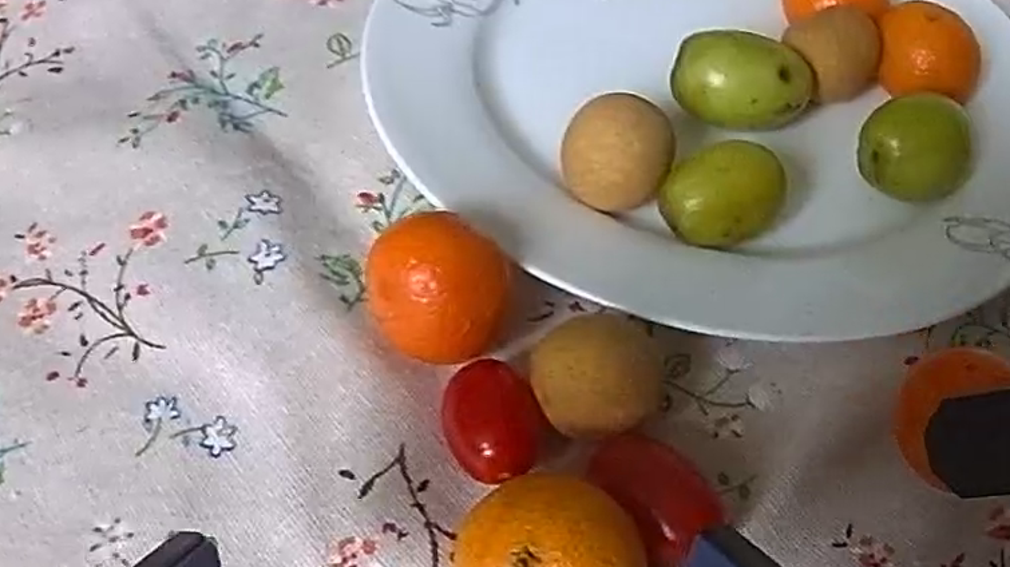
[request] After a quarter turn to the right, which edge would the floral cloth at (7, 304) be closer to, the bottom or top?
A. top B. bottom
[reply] A
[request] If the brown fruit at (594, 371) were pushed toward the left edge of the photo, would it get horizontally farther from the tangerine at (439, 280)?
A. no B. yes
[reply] A
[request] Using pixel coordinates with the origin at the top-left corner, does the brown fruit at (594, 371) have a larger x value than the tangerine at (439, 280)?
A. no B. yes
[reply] B
